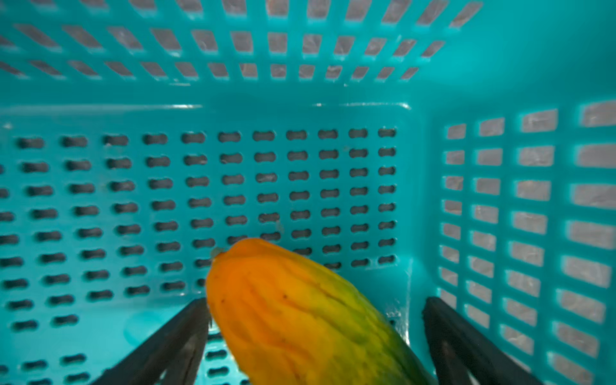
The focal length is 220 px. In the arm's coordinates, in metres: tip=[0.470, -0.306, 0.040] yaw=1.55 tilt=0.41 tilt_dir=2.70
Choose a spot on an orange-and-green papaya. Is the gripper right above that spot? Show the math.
Orange-and-green papaya: at (304, 332)
Spot straight below the gripper: (310, 314)
Offset right in the picture ~ -0.006 m
Offset up in the picture ~ 0.012 m (measured in the arm's xy plane; from this camera angle, the point appears below the landing spot)
Picture right, in the arm's axes = (cos(yaw), sin(yaw)) = (cos(1.55), sin(1.55)) = (0.021, 1.000)
Picture up, in the arm's axes = (-sin(yaw), cos(yaw)) = (-1.000, 0.021)
Move = offset right * picture right + offset up * picture up = -0.006 * (0.021, 1.000) + 0.012 * (-1.000, 0.021) = (-0.012, -0.006) m
Target = tip + move = (0.470, -0.306) + (-0.012, -0.006) = (0.458, -0.312) m
Length of the move = sqrt((-0.012)**2 + (-0.006)**2) = 0.013 m
Lined up (within 0.02 m)? 0.013 < 0.02, so yes
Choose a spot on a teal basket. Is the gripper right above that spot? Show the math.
Teal basket: at (396, 137)
Spot straight below the gripper: (310, 314)
Offset right in the picture ~ 0.045 m
Offset up in the picture ~ 0.073 m
Picture right, in the arm's axes = (cos(yaw), sin(yaw)) = (cos(1.55), sin(1.55)) = (0.021, 1.000)
Picture up, in the arm's axes = (-sin(yaw), cos(yaw)) = (-1.000, 0.021)
Move = offset right * picture right + offset up * picture up = 0.045 * (0.021, 1.000) + 0.073 * (-1.000, 0.021) = (-0.072, 0.047) m
Target = tip + move = (0.470, -0.306) + (-0.072, 0.047) = (0.398, -0.259) m
Length of the move = sqrt((-0.072)**2 + 0.047**2) = 0.086 m
Lined up (within 0.02 m)? 0.086 >= 0.02, so no
